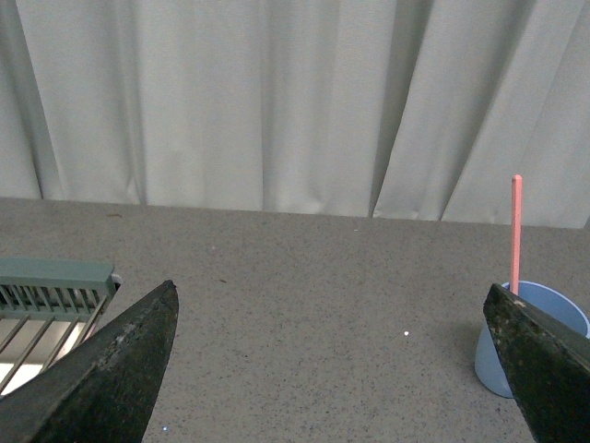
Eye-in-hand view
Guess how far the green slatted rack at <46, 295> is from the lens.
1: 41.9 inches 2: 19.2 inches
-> 2
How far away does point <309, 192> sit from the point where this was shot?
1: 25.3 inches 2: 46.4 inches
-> 1
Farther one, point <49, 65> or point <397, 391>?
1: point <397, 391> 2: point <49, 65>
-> 2
